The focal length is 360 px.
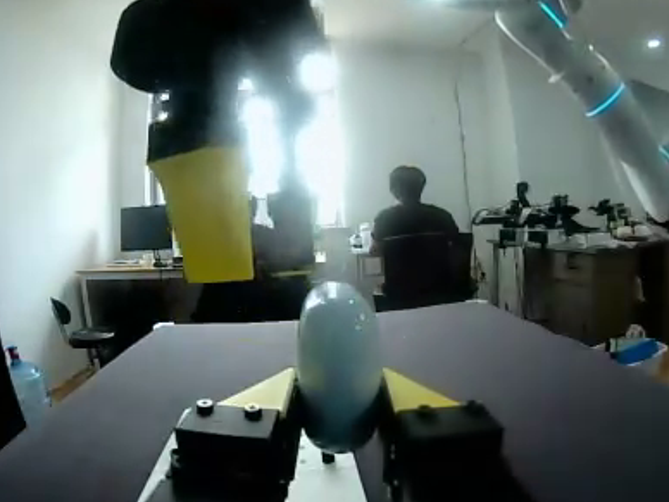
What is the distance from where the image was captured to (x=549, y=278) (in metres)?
1.83

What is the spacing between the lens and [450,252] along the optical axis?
165.6cm

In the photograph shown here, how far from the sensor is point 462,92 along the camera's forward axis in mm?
2953

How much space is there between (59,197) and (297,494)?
8.269ft

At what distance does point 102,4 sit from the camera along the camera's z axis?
1662 mm

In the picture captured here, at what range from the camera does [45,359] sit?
1.64 m

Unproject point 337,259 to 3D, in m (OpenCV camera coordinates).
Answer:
(0.019, 0.065, 2.735)

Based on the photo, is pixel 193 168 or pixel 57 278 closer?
pixel 193 168

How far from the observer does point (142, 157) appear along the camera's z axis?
2.67 metres

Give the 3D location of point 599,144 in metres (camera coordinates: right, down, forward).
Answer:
(2.527, -0.991, 2.679)

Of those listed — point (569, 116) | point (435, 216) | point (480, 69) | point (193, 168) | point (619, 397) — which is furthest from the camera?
point (480, 69)

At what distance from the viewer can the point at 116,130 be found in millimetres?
2546

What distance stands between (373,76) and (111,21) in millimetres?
2213

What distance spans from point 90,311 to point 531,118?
12.546 feet

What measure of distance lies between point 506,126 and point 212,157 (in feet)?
10.38

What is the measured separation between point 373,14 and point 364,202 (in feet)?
5.07

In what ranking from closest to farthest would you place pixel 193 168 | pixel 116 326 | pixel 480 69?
pixel 193 168, pixel 116 326, pixel 480 69

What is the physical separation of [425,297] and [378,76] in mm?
2085

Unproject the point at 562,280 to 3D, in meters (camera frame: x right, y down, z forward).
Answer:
(1.238, 0.171, 1.690)

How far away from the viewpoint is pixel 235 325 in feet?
2.27

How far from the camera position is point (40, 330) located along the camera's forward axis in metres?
1.64

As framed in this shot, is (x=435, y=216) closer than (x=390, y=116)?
Yes
